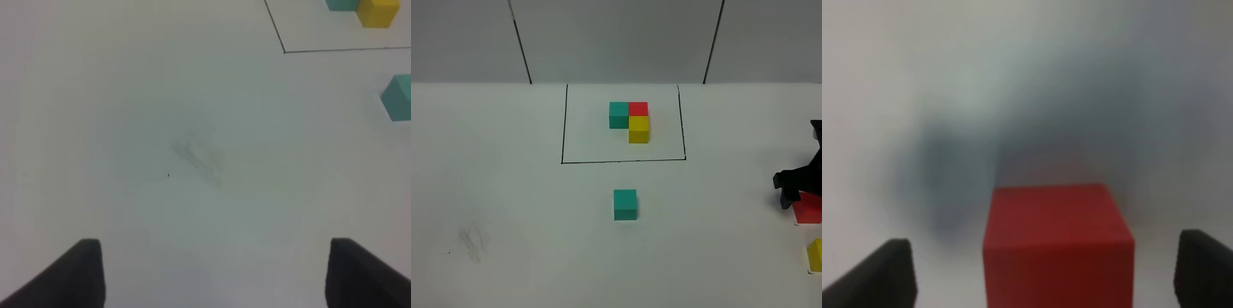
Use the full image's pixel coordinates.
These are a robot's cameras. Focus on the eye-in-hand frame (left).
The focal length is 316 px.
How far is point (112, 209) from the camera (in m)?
0.297
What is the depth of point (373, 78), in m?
0.409
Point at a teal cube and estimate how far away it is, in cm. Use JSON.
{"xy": [398, 96], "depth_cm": 35.7}
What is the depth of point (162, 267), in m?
0.270
